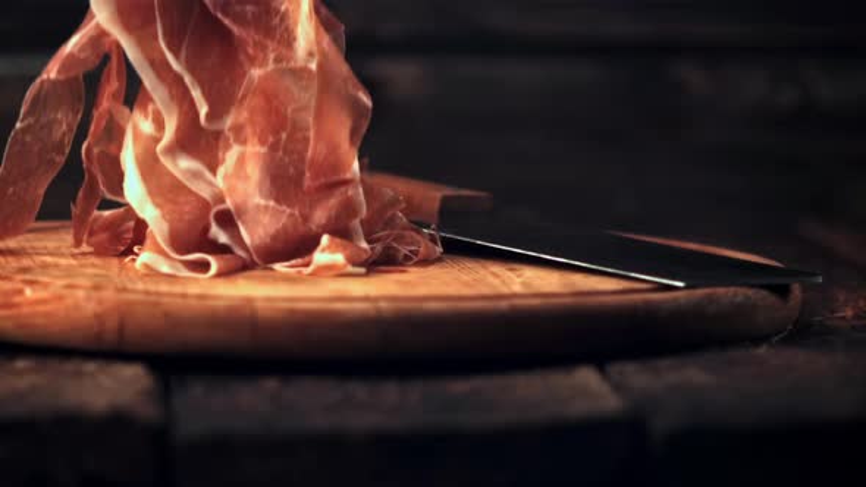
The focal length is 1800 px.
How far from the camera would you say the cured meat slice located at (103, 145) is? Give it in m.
0.741 m

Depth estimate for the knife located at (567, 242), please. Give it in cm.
74.3 cm

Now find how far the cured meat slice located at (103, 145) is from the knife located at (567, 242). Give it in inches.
7.7 in

